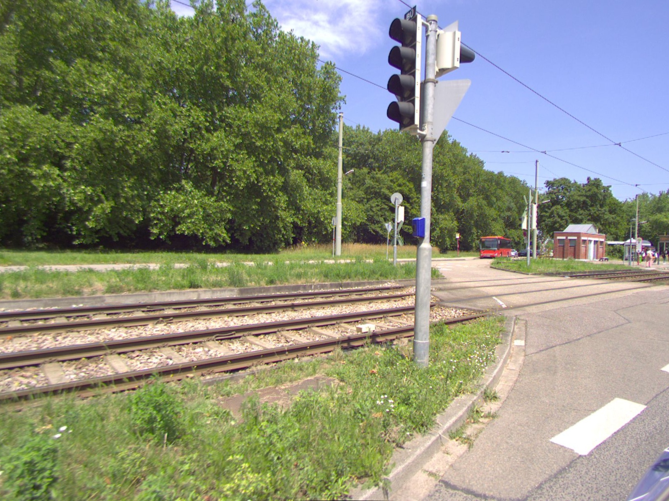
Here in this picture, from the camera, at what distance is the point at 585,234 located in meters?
47.2

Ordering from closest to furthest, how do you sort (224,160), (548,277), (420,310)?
(420,310)
(548,277)
(224,160)

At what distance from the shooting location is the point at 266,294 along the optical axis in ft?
33.9

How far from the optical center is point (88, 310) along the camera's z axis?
26.1ft

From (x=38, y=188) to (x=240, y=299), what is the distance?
1890cm

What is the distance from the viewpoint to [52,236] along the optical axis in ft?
111

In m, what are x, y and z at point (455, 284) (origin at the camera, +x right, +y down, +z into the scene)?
(4.18, 1.13, 14.30)

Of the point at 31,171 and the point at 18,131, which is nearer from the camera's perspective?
the point at 18,131

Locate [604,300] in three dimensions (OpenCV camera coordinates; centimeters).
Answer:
(722, 128, 1092)

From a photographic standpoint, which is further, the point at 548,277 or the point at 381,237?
the point at 381,237

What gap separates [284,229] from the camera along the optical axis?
121 feet

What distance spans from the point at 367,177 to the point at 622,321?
5273cm

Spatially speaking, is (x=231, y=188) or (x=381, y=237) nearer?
(x=231, y=188)

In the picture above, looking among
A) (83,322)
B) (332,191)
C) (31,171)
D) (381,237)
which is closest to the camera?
(83,322)

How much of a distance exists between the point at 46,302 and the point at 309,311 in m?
5.07

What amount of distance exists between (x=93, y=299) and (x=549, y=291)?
12.3m

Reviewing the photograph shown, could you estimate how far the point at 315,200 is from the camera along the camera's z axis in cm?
3918

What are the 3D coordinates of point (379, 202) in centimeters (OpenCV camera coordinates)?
(643, -656, 5812)

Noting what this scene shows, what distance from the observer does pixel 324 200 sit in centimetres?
4239

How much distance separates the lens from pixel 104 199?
26.8 meters

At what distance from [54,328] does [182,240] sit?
3834 cm

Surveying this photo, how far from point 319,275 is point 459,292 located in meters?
4.35

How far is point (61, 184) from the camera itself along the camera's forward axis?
1041 inches
